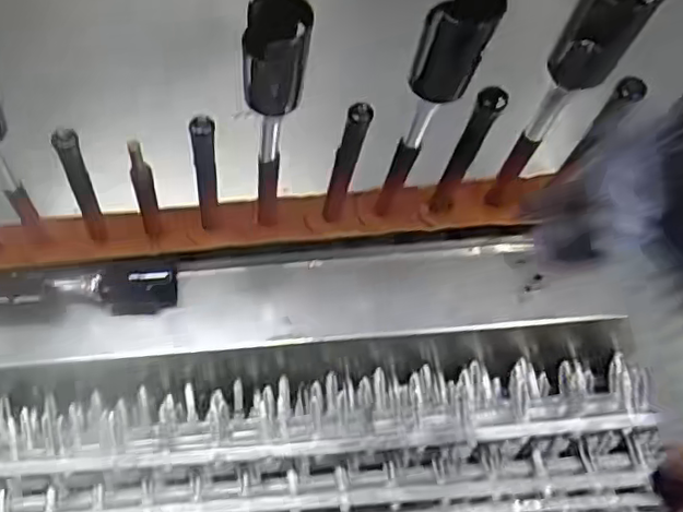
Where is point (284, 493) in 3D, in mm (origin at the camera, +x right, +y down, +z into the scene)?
(-53, 223, 584)

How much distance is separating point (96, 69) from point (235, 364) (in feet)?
2.181

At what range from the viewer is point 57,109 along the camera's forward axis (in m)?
1.080

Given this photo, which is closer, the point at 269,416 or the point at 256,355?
the point at 269,416

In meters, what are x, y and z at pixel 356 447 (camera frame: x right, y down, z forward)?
(0.012, 0.171, 0.571)

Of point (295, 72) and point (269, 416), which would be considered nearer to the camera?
point (295, 72)

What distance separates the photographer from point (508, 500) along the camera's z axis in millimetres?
636

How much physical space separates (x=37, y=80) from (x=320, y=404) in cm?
78.8

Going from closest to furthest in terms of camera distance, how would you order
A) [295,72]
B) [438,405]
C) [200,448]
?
[295,72] → [200,448] → [438,405]

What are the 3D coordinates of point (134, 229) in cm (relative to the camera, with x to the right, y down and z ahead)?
(-18.7, -2.3, 56.9)

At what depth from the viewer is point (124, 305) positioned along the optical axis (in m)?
0.567

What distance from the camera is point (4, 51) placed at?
1.019 m

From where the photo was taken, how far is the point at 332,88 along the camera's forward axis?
40.97 inches

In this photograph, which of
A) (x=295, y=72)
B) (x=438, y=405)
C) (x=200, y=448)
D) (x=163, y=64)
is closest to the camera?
(x=295, y=72)

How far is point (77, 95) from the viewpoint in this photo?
1076 mm

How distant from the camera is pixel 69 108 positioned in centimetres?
108.1

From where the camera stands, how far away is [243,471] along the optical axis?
23.48 inches

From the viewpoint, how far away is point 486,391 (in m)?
0.673

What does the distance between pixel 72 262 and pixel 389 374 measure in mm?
332

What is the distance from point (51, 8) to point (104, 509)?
2.635 feet

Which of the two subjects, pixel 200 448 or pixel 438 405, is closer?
pixel 200 448

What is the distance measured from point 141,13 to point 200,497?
2.537 feet

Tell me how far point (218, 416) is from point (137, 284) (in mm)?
142
